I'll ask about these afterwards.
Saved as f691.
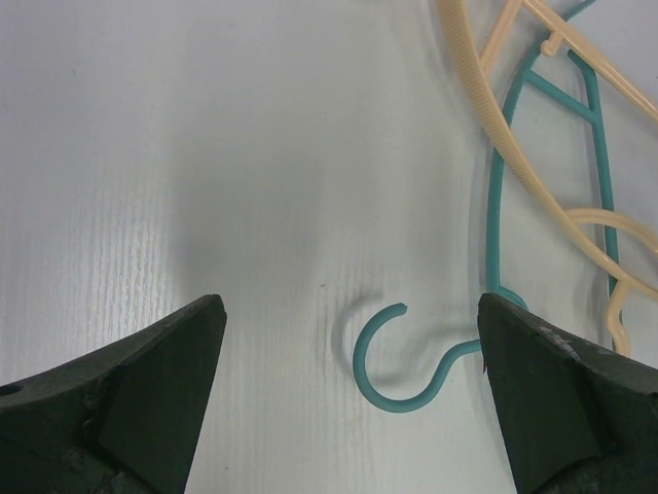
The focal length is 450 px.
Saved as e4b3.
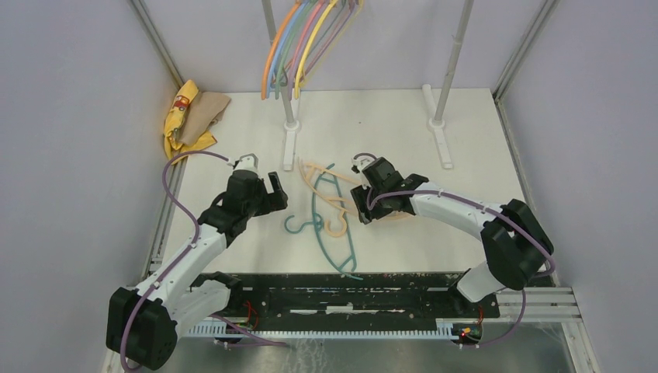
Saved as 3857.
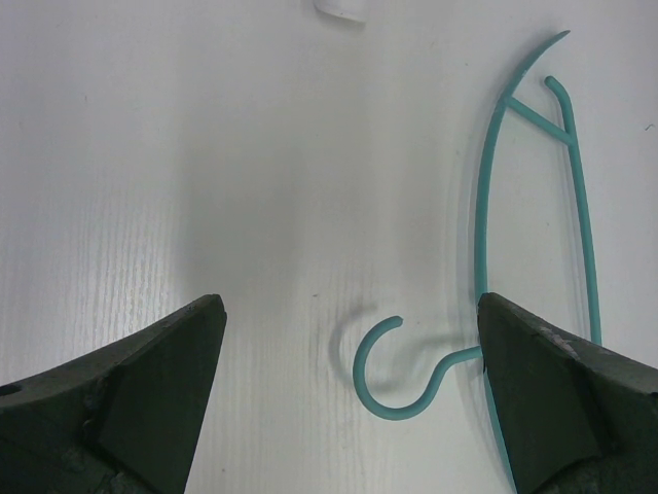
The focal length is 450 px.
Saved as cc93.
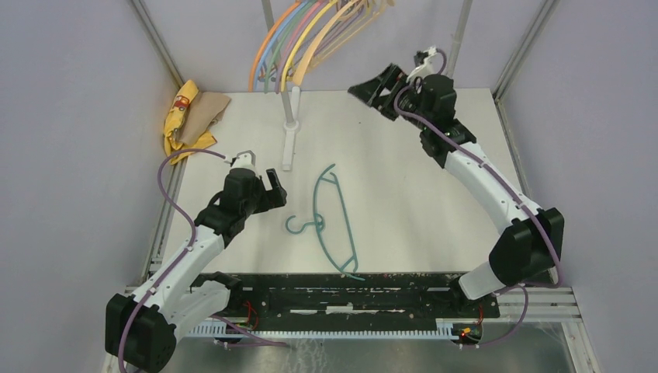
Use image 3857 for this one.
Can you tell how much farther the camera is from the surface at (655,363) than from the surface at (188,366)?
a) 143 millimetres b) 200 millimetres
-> b
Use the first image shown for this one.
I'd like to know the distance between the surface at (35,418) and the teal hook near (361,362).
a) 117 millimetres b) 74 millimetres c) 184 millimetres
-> c
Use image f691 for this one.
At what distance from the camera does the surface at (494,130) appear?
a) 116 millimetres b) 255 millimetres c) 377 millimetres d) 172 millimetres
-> b
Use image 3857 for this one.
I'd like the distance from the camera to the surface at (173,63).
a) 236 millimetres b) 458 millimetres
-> a
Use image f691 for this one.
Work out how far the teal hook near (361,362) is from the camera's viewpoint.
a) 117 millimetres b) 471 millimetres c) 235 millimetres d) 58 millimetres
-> c
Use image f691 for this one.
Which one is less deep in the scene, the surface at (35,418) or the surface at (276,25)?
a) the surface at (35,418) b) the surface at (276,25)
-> a
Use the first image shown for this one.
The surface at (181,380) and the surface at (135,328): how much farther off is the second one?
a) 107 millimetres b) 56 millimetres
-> a
